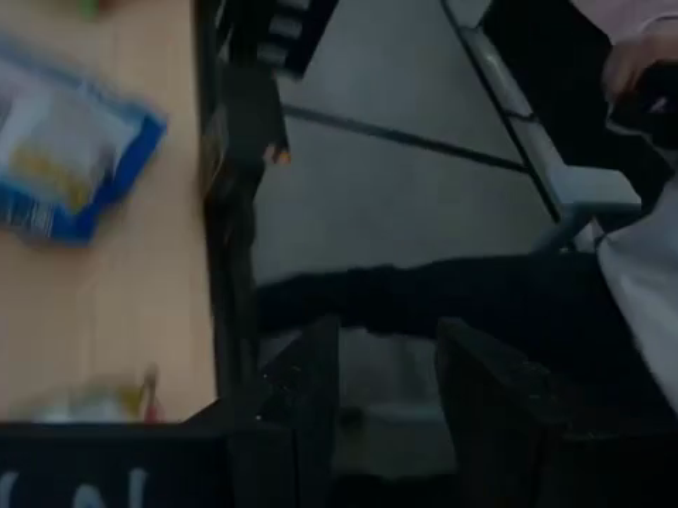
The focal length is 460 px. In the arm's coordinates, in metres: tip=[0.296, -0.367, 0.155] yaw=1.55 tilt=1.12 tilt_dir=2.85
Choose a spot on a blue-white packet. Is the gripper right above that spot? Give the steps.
Blue-white packet: pixel (26, 147)
Going straight down, the gripper lands at: (216, 486)
Gap right in the picture: about -0.129 m
Gap up in the picture: about 0.122 m
Picture right, in the arm's axes = (cos(yaw), sin(yaw)) = (cos(1.55), sin(1.55)) = (0.021, 1.000)
Picture up, in the arm's axes = (-sin(yaw), cos(yaw)) = (-1.000, 0.021)
Move = gap right * picture right + gap up * picture up = -0.129 * (0.021, 1.000) + 0.122 * (-1.000, 0.021) = (-0.125, -0.126) m
New position = tip + move = (0.296, -0.367) + (-0.125, -0.126) = (0.171, -0.493) m
Distance to move = sqrt((-0.125)^2 + (-0.126)^2) = 0.177 m
Lined up (within 0.02 m)? 0.177 >= 0.02, so no
